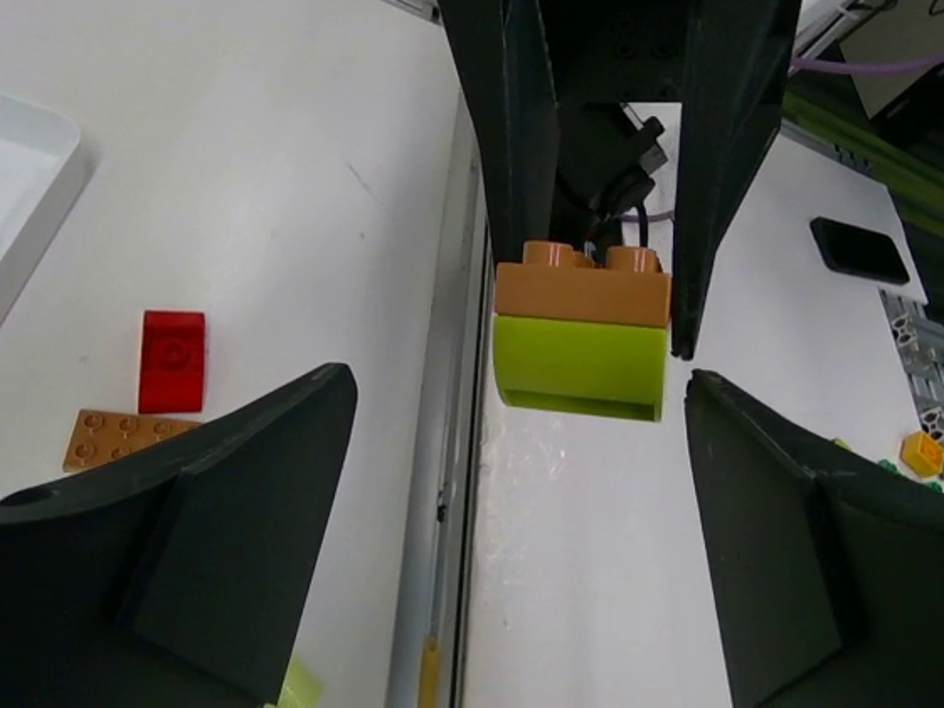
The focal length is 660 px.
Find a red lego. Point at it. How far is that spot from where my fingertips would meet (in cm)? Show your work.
Where the fingertips would meet: at (511, 384), depth ≈ 14.9 cm
Red lego: at (174, 337), depth ≈ 37.5 cm
Forward = object depth - fingertip depth = 37.5 - 14.9 = 22.6 cm
Right of the fingertips ≈ -20.2 cm
Down from the fingertips ≈ -0.1 cm
Distance = √(forward² + right² + down²) = √(22.6² + (-20.2)² + (-0.1)²) = 30.3 cm
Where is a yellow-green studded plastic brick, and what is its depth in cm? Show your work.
Location: (578, 367)
Opposite edges: (494, 361), (663, 375)
Size in pixels = √((663 - 494)² + (375 - 361)²) = 170 px
Actual size ≈ 3.2 cm
Depth = focal length · actual size / size in pixels = 660 · 3.2 / 170 = 12.4 cm
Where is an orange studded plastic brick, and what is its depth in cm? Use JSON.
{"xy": [103, 438], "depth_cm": 34.3}
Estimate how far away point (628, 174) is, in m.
0.466
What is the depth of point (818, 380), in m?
0.661
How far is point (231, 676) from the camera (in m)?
0.094
